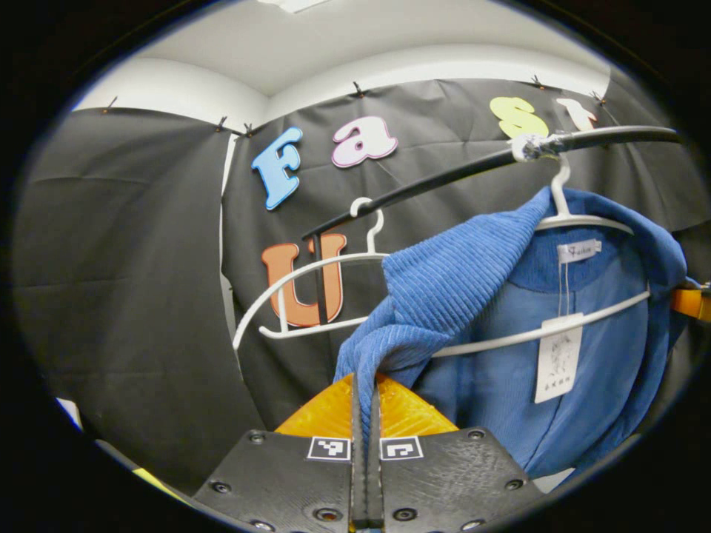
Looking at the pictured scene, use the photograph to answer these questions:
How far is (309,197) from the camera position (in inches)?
26.95

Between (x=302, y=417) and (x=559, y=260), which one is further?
(x=559, y=260)

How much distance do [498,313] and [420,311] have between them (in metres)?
0.078

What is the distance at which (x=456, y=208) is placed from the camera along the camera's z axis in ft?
1.813

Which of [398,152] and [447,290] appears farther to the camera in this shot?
[398,152]

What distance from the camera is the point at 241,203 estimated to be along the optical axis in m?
0.760

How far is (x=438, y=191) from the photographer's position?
56.9 cm

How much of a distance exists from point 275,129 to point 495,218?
0.956m

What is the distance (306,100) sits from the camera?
3.909 ft

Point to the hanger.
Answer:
(564, 222)

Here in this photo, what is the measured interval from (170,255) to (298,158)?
1.804 feet

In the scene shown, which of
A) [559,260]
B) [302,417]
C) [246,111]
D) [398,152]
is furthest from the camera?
[246,111]

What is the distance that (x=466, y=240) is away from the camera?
135 mm

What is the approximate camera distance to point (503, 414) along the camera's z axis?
4.84 inches

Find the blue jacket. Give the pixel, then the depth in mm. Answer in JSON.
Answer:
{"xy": [457, 289], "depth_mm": 119}

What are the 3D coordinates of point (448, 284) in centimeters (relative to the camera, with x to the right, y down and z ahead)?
(5.1, 1.1, 12.2)

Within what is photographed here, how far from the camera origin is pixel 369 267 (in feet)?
2.039

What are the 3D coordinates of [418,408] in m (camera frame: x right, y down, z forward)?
(0.029, 0.075, 0.089)

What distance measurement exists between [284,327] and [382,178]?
54.7 cm
